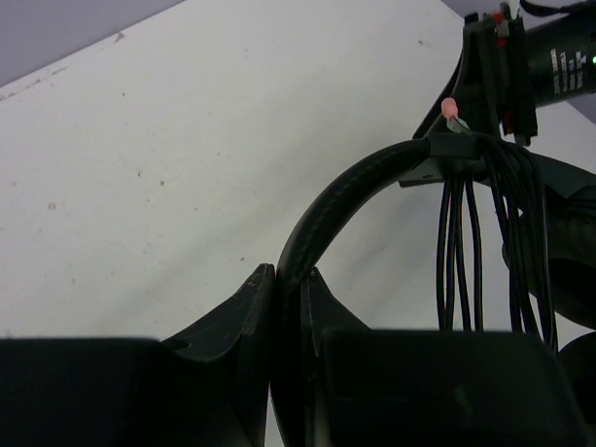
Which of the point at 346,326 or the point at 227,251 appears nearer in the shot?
the point at 346,326

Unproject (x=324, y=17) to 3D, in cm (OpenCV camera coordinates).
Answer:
(3.8, -29.7, 55.0)

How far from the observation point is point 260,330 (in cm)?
9.7

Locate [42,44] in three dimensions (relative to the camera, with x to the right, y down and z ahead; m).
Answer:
(-0.284, -0.199, 0.426)

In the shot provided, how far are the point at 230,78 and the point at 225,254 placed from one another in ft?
0.758

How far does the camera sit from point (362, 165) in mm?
136

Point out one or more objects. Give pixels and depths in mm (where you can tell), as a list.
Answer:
- thin black cable [477, 247]
- headband [343, 193]: 130 mm

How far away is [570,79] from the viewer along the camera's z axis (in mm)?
248

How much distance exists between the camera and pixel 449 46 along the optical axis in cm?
57.0

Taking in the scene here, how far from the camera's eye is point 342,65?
0.518m

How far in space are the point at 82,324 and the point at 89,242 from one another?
0.260 ft

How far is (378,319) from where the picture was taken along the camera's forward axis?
0.387 m

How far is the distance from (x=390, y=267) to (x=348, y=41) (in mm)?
332

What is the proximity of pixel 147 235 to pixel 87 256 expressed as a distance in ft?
0.191

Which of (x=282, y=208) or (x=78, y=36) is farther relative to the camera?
(x=78, y=36)

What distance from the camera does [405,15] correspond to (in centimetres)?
58.2

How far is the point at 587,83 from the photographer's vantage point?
24.9cm

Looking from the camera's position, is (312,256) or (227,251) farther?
(227,251)
